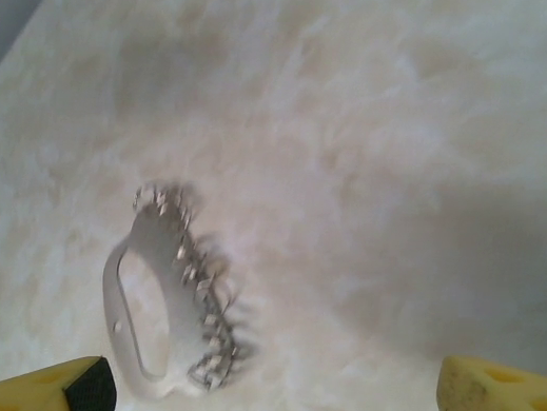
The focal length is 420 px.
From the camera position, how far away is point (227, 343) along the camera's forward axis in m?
0.24

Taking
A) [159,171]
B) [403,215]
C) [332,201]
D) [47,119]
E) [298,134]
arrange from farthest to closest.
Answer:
[47,119]
[159,171]
[298,134]
[332,201]
[403,215]

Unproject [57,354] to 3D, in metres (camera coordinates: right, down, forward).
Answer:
(-0.158, 0.109, 0.296)

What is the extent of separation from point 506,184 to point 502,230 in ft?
0.08

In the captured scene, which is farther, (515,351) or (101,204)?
(101,204)

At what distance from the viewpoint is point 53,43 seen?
21.12 inches

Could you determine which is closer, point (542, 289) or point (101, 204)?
point (542, 289)

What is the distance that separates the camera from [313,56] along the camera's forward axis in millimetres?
308

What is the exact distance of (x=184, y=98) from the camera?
357 millimetres

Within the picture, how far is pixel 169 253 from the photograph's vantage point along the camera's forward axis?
0.29 m

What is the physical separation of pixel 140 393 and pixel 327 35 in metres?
0.28

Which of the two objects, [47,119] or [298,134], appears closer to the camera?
[298,134]

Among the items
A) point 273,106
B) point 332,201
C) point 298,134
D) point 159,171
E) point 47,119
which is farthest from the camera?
point 47,119

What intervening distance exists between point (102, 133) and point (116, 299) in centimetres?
17.5

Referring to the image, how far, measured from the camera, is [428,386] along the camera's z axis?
0.599 feet

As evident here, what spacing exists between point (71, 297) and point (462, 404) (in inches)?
12.06

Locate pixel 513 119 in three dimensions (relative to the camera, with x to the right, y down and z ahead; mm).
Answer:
(127, -45, 219)

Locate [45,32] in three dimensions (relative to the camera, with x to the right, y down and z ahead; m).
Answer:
(-0.308, -0.235, 0.564)

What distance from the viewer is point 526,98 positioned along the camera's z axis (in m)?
0.22

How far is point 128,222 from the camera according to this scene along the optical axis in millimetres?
323

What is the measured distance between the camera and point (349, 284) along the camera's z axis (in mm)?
221

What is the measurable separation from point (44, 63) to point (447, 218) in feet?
1.72

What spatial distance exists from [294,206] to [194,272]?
0.08 metres
